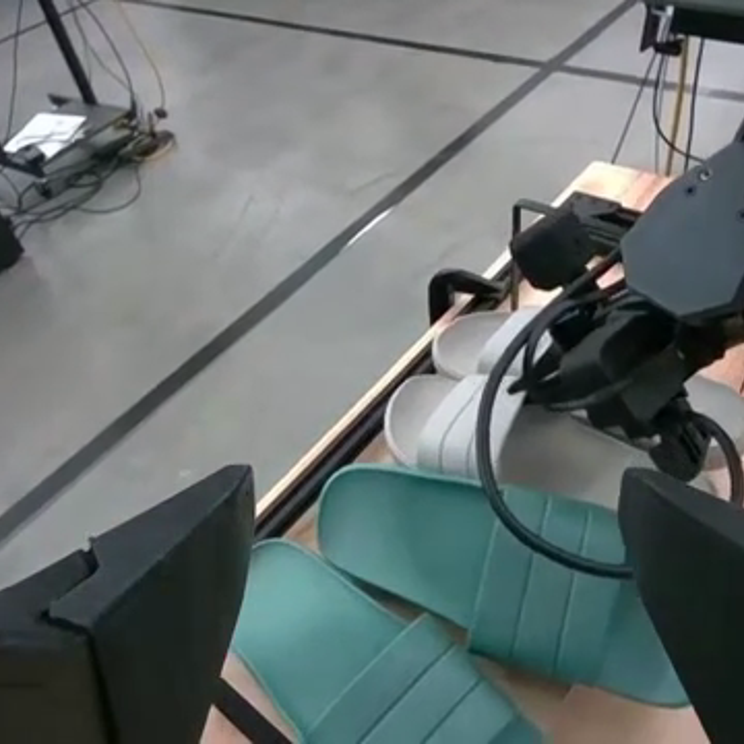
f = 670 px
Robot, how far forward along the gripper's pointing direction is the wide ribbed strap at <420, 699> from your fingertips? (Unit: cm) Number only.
19.2
